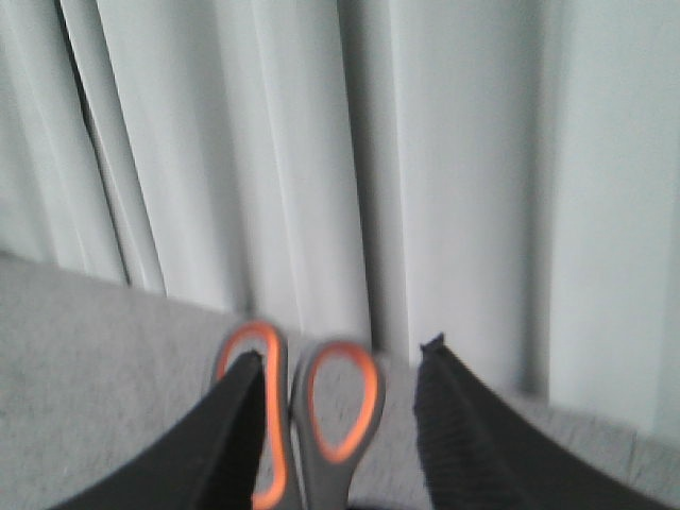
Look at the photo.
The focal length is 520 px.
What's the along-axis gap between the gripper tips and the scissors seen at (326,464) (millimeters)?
I'd say 58 millimeters.
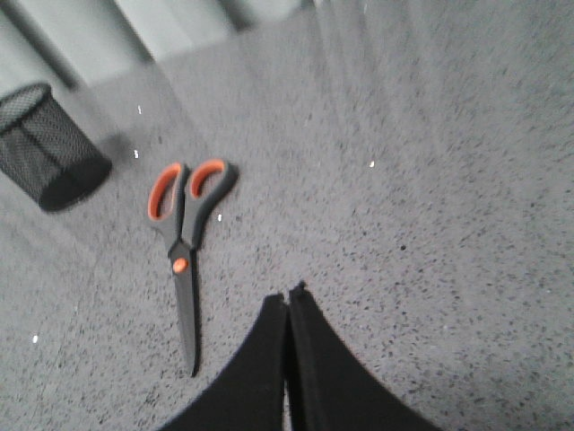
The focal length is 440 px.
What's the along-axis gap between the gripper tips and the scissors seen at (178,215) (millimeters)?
I'd say 216 millimeters.
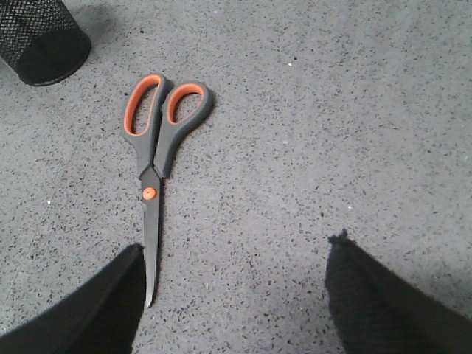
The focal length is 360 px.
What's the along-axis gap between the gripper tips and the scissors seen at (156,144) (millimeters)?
I'd say 188 millimeters.
